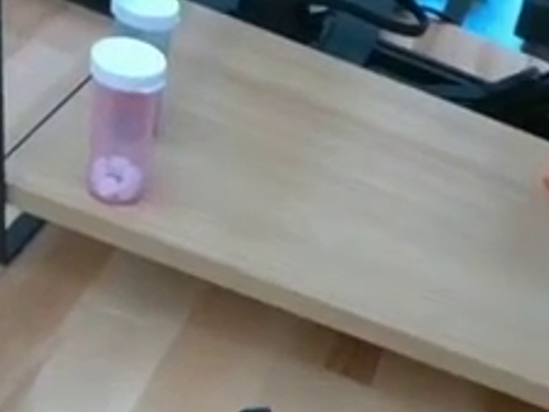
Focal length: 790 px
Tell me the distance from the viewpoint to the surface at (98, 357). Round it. 32 cm
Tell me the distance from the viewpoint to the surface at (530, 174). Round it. 42 cm
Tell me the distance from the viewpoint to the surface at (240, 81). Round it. 42 cm
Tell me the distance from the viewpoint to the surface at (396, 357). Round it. 36 cm
